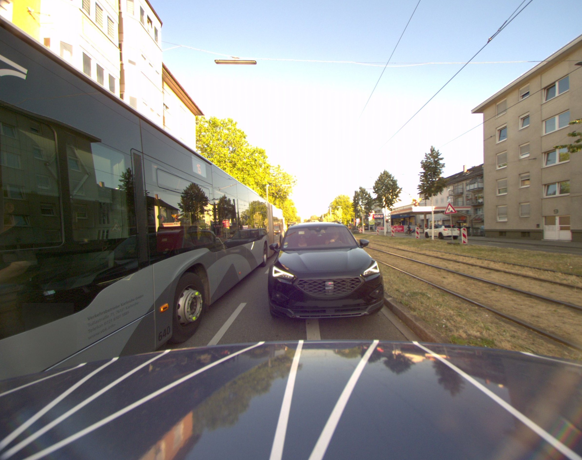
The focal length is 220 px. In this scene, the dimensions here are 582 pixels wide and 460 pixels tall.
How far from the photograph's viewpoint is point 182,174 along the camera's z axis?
3.16 metres

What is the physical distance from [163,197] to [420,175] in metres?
18.2

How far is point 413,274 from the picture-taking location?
7.00 meters

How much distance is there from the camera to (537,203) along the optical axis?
59.7 feet

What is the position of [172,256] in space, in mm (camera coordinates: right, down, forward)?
(-1556, 347, 3038)

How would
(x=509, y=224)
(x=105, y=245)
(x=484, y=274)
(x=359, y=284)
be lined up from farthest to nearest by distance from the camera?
1. (x=509, y=224)
2. (x=484, y=274)
3. (x=359, y=284)
4. (x=105, y=245)

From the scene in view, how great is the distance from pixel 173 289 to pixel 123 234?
3.23 feet

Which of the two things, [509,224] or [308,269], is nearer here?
[308,269]

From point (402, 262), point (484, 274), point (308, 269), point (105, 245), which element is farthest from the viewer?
point (402, 262)

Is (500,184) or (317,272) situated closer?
(317,272)

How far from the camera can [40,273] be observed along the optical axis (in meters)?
1.51

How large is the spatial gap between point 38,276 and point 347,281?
2869 mm

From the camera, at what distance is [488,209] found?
76.0 ft

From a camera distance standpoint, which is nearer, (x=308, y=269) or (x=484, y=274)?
(x=308, y=269)

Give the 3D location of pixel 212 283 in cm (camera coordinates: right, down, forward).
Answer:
(-136, 94, 397)

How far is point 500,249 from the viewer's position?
1359 cm

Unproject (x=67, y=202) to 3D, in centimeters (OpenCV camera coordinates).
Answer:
(-161, -20, 169)

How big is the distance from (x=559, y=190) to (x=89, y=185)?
1094 inches

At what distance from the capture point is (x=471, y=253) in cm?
1144

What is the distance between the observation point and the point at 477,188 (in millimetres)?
41453

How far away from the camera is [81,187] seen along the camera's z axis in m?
1.83

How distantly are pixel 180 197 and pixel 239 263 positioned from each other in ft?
8.32

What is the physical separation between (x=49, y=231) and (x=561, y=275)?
1097 cm
